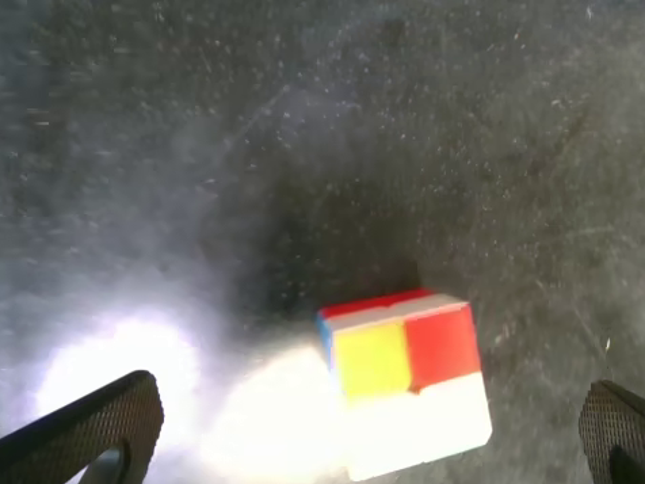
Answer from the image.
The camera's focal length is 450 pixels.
Q1. What's the forward offset of the small puzzle cube at <403, 384> from the fingertips along the tool axis? In cm, please.
A1. The small puzzle cube at <403, 384>: 4.0 cm.

